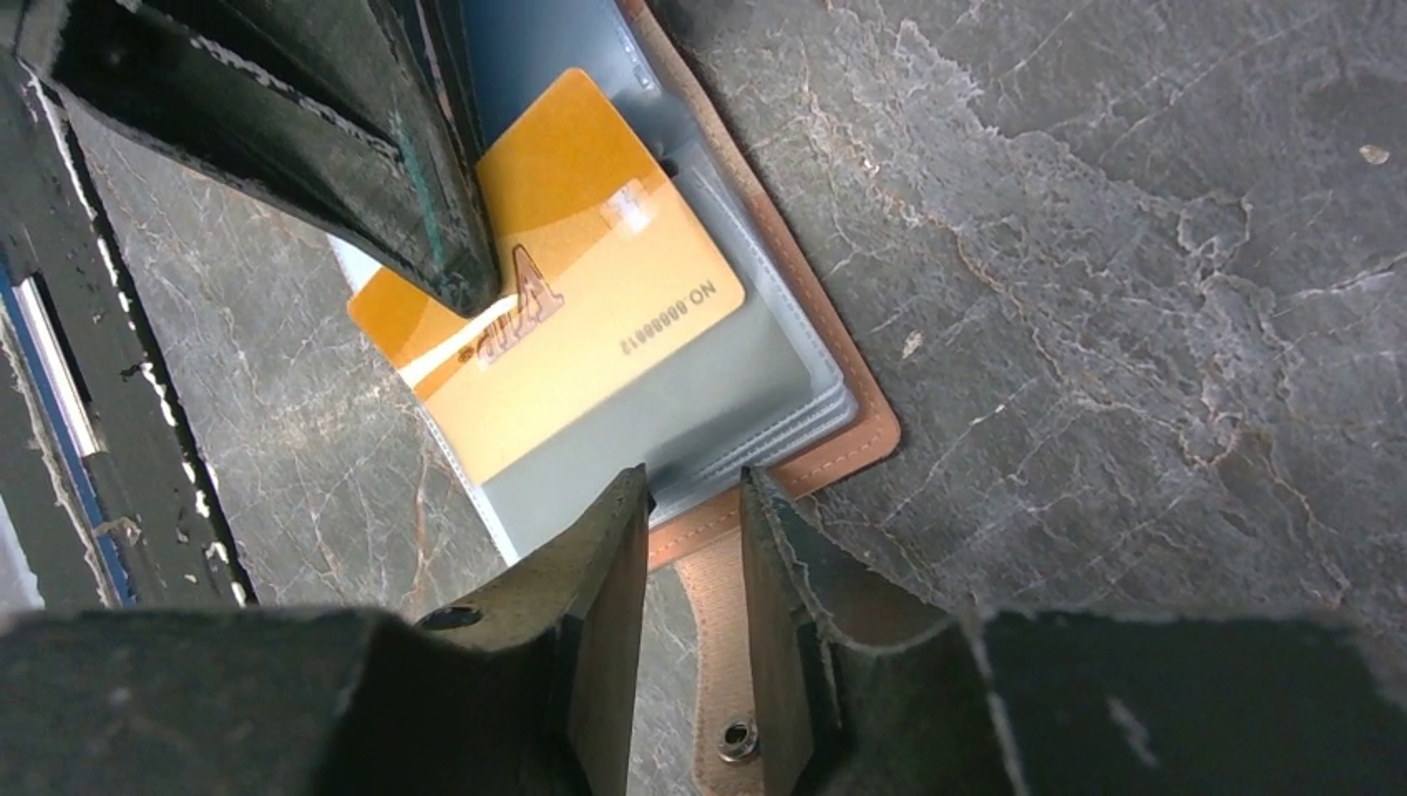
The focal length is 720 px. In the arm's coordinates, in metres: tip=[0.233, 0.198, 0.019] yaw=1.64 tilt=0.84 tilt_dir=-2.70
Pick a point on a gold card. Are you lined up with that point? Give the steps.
Gold card: at (623, 282)
Where the gripper would land if lowered vertically: (697, 478)
Gap right in the image ≈ -0.014 m
Gap up in the image ≈ 0.041 m
Image right, in the arm's axes = (cos(yaw), sin(yaw)) = (cos(1.64), sin(1.64)) = (-0.069, 0.998)
Image up, in the arm's axes = (-sin(yaw), cos(yaw)) = (-0.998, -0.069)
Move = gap right * image right + gap up * image up = -0.014 * (-0.069, 0.998) + 0.041 * (-0.998, -0.069) = (-0.040, -0.017) m
New position = tip + move = (0.233, 0.198) + (-0.040, -0.017) = (0.193, 0.181) m
Length of the move = sqrt((-0.040)^2 + (-0.017)^2) = 0.043 m
Lined up (within 0.02 m)? 0.043 >= 0.02, so no
